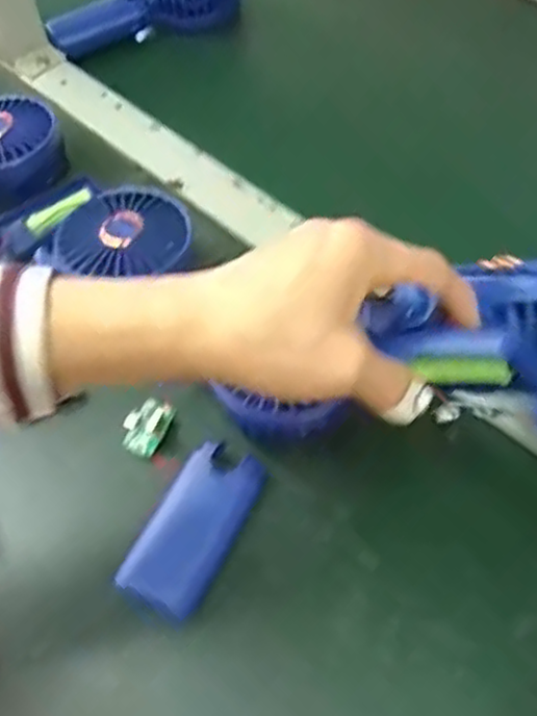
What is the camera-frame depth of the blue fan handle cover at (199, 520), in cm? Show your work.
Opposite edges: (250, 455), (157, 610)
Real size across the view ≈ 9.7 cm
Size in the image = √((250 − 157)² + (610 − 455)²) = 181 px
Focal length ≈ 760 px
Depth = focal length × real size / size in the image = 760 × 9.7 / 181 = 40.7 cm
